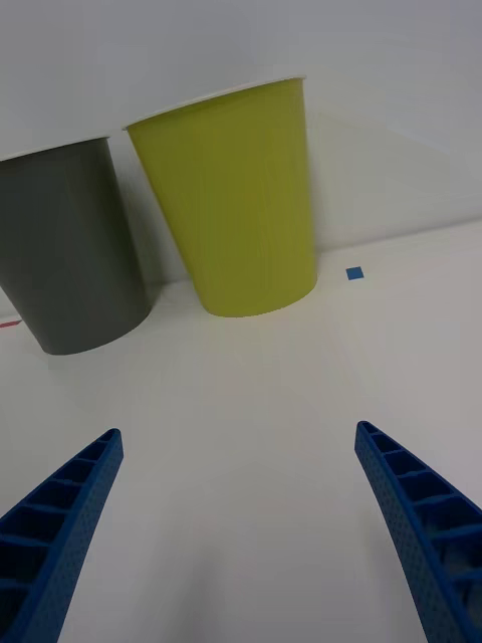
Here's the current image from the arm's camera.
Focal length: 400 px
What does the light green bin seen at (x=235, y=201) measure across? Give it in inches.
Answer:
Around 6.6 inches, I'd say.
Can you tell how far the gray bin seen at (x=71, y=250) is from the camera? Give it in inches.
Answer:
Around 17.3 inches.
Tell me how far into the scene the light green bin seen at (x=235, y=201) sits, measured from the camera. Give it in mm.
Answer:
Roughly 405 millimeters.
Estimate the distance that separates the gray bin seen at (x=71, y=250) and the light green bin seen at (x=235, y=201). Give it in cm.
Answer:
My estimate is 19.2 centimeters.
